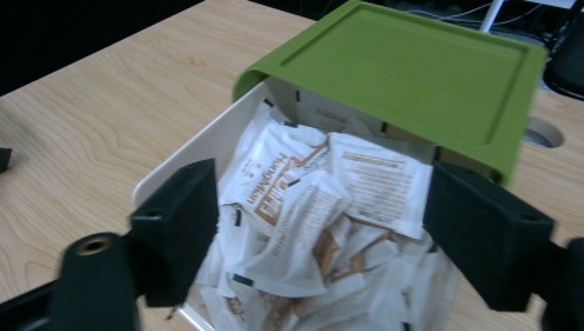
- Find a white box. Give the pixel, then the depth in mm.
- [200, 148], 162mm
